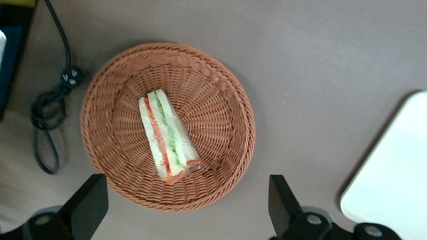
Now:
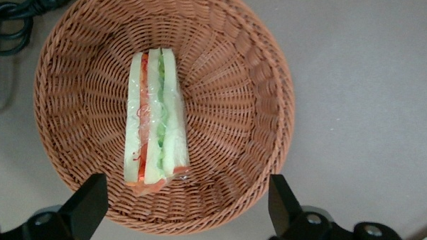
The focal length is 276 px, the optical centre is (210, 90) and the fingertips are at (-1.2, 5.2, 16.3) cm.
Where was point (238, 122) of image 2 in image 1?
[221, 119]
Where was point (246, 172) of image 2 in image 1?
[237, 150]
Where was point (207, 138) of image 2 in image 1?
[205, 136]
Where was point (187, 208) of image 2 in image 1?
[207, 186]
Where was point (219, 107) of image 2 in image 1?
[205, 114]
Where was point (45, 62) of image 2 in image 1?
[85, 125]
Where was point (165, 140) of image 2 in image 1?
[175, 147]
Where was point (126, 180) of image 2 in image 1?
[161, 178]
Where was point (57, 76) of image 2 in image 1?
[95, 130]
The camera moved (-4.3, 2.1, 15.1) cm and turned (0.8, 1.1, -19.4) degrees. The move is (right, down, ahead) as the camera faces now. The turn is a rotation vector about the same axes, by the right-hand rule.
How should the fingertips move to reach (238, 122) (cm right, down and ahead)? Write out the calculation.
Match in image 1: (221, 119)
Lens distortion: small
Without the rotation = (221, 119) rotated by (-0.8, -1.1, 19.4) degrees = (205, 124)
Disparity in x = 205 - 238 = -33 px
Pixels from centre = 205 - 210 = -5 px
Depth = (focal length × move right - pixels from centre × move ahead) / disparity = (276 × (-4.3) - (-5) × 15.1) / (-33) = (-1186.8 - (-75.5)) / (-33) = -1111.3 / (-33) = 33.7 cm
Right of the camera = (x - centre x) × depth / focal length = (238 - 210) × 33.7 / 276 = 3.4 cm
Down from the camera = (y - centre y) × depth / focal length = (122 - 90) × 33.7 / 276 = 3.9 cm
Offset = (right, down, depth) - fingertips = (3.4, 3.9, 33.7) - (-1.2, 5.2, 16.3) = (4.6, -1.3, 17.4) cm
Between the fingers? no
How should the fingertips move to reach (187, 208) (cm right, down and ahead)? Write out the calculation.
Match in image 1: (207, 186)
Lens distortion: small
Without the rotation = (207, 186) rotated by (-0.8, -1.1, 19.4) degrees = (169, 183)
Disparity in y = 183 - 208 = -25 px
Pixels from centre = 183 - 90 = 93 px
Depth = (focal length × move down - pixels from centre × move ahead) / disparity = (276 × 2.1 - 93 × 15.1) / (-25) = (579.6 - 1404.3) / (-25) = -824.7 / (-25) = 33.0 cm
Right of the camera = (x - centre x) × depth / focal length = (187 - 210) × 33.0 / 276 = -2.8 cm
Down from the camera = (y - centre y) × depth / focal length = (208 - 90) × 33.0 / 276 = 14.1 cm
Offset = (right, down, depth) - fingertips = (-2.8, 14.1, 33.0) - (-1.2, 5.2, 16.3) = (-1.6, 8.9, 16.7) cm
Between the fingers? no
